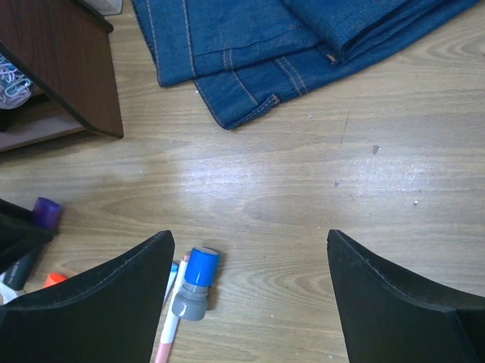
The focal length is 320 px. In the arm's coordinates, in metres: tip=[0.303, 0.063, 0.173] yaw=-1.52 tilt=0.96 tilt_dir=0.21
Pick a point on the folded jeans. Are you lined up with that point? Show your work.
Folded jeans: at (243, 49)
Going straight down, the gripper lands at: (291, 227)
Offset right in the image ≈ -0.040 m
Offset up in the image ≈ 0.170 m
Image right, in the arm's axes = (cos(yaw), sin(yaw)) = (cos(-1.52), sin(-1.52)) = (0.051, -0.999)
Image up, in the arm's axes = (-sin(yaw), cos(yaw)) = (0.999, 0.051)
Move = offset right * image right + offset up * image up = -0.040 * (0.051, -0.999) + 0.170 * (0.999, 0.051) = (0.168, 0.049) m
New position = tip + move = (0.303, 0.063) + (0.168, 0.049) = (0.471, 0.112) m
Distance to move = sqrt(0.168^2 + 0.049^2) = 0.175 m
Lined up (within 0.02 m)? 0.175 >= 0.02, so no
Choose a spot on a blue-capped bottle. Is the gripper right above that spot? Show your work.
Blue-capped bottle: at (196, 285)
Going straight down, the gripper lands at: (291, 227)
Offset right in the image ≈ -0.086 m
Offset up in the image ≈ -0.053 m
Image right, in the arm's axes = (cos(yaw), sin(yaw)) = (cos(-1.52), sin(-1.52)) = (0.051, -0.999)
Image up, in the arm's axes = (-sin(yaw), cos(yaw)) = (0.999, 0.051)
Move = offset right * image right + offset up * image up = -0.086 * (0.051, -0.999) + (-0.053) * (0.999, 0.051) = (-0.057, 0.083) m
New position = tip + move = (0.303, 0.063) + (-0.057, 0.083) = (0.246, 0.146) m
Distance to move = sqrt((-0.057)^2 + 0.083^2) = 0.101 m
Lined up (within 0.02 m)? 0.101 >= 0.02, so no
